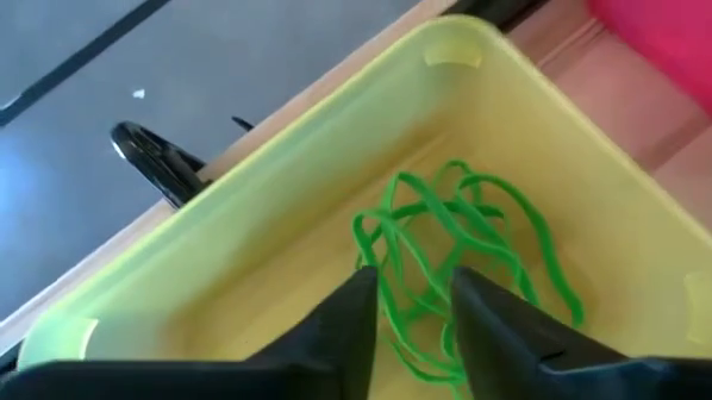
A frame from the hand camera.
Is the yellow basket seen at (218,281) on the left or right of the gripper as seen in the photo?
left
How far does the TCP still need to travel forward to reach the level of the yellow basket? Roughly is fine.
about 2 inches
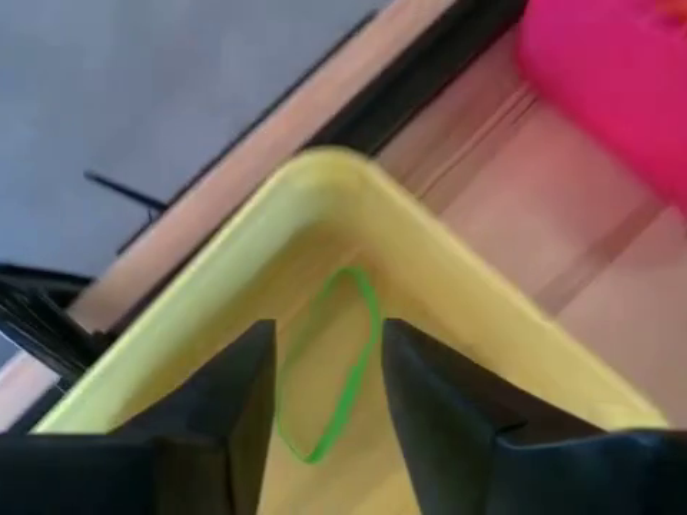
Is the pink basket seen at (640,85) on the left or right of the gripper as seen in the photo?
right
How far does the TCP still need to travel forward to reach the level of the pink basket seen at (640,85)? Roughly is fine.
about 2 inches
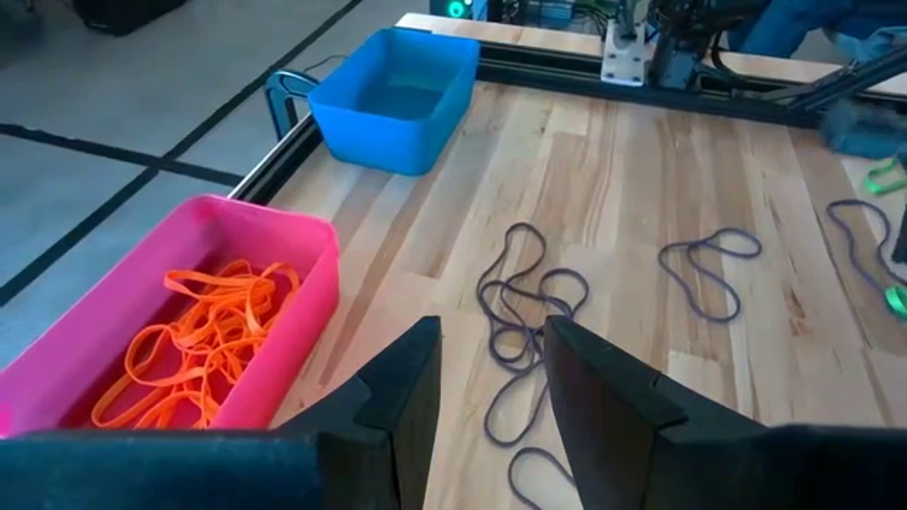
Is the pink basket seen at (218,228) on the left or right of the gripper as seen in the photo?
left
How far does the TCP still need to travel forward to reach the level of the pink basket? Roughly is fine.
about 10 inches
